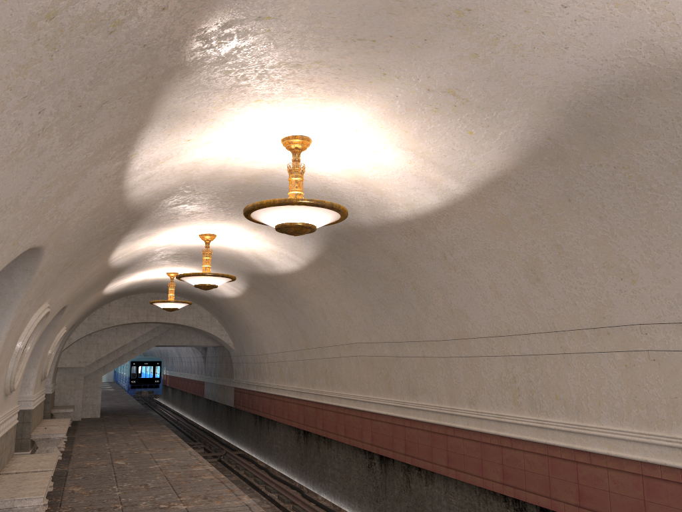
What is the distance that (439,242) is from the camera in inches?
276

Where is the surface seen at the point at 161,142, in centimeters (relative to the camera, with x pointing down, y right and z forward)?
(-93, -147, 483)

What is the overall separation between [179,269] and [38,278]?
810cm

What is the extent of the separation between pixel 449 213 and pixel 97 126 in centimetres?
390

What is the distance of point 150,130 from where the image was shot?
173 inches

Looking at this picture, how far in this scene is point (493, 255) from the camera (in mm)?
6418

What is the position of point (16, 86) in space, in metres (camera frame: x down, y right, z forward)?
(-0.69, -1.32, 2.39)

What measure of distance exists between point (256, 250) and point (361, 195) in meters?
4.27

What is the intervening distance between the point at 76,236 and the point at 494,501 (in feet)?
18.9

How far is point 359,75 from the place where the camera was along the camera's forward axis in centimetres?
448

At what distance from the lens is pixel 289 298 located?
1252 centimetres

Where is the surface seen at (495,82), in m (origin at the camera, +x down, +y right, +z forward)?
(-1.28, 1.14, 4.35)

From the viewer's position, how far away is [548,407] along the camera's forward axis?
251 inches

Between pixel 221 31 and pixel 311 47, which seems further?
pixel 311 47

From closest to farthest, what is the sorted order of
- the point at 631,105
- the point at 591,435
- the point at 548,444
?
the point at 631,105
the point at 591,435
the point at 548,444

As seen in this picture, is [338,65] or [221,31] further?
[338,65]

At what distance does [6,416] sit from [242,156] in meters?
4.81

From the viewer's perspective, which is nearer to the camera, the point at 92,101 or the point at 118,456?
the point at 92,101

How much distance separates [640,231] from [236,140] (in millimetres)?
3620

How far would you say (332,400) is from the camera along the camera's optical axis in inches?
473

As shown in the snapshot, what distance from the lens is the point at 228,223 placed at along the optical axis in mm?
9350

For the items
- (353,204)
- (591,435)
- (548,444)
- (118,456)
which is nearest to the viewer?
(591,435)

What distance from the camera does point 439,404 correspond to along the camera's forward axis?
8.38 metres
